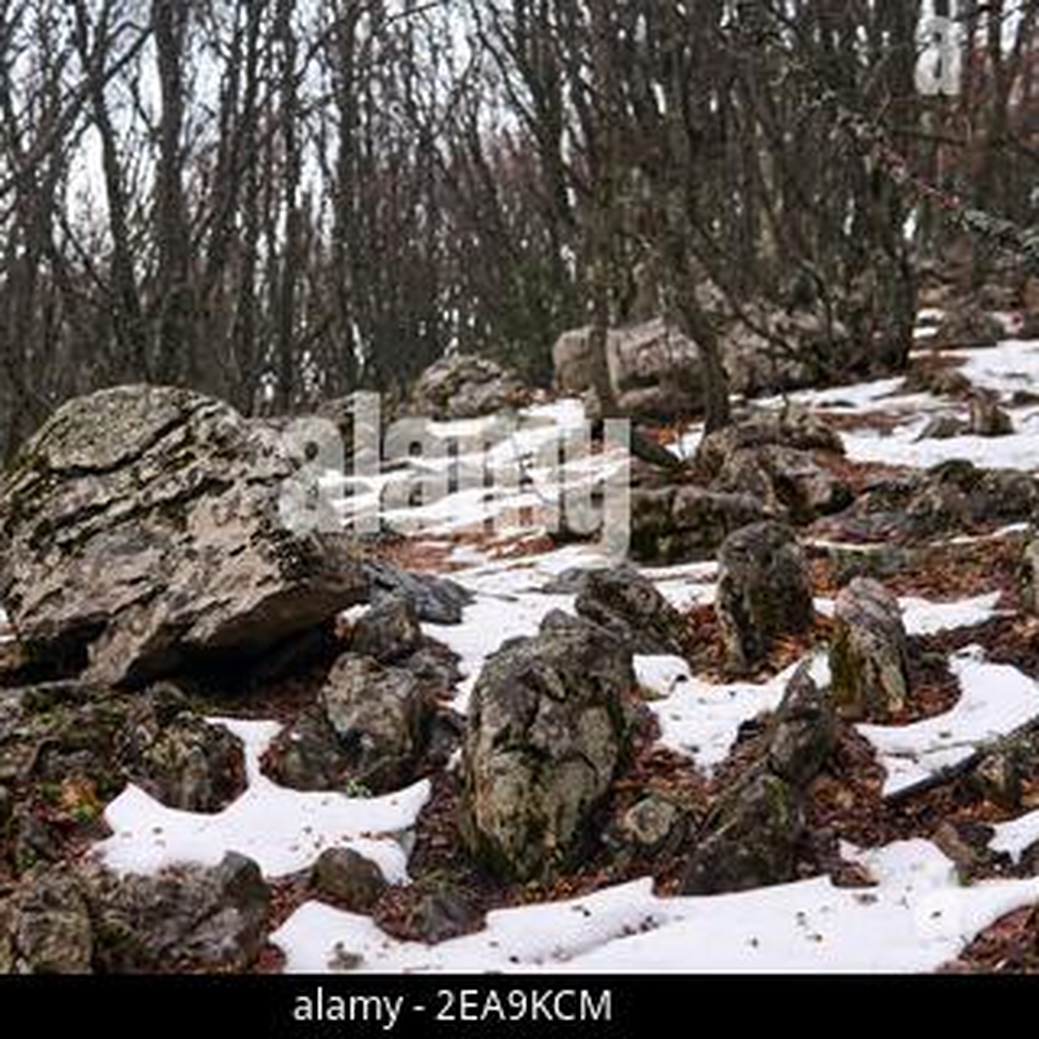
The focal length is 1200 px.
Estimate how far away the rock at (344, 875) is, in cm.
476.2
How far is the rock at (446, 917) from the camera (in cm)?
453.9
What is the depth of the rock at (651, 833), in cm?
483.2
